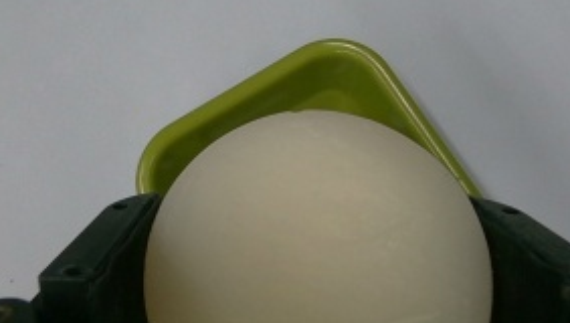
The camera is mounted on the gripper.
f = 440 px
What's the distance from my viewpoint to the point at x=126, y=219?
(a) 0.081m
(b) 0.171m
(a)
I'd like the distance from the camera to the point at x=403, y=120.
(a) 0.468m
(b) 0.256m
(c) 0.139m
(d) 0.859m
(c)
Calculate the distance from the point at x=478, y=108 to the point at x=508, y=217.
(a) 0.191m
(b) 0.378m
(c) 0.096m
(c)
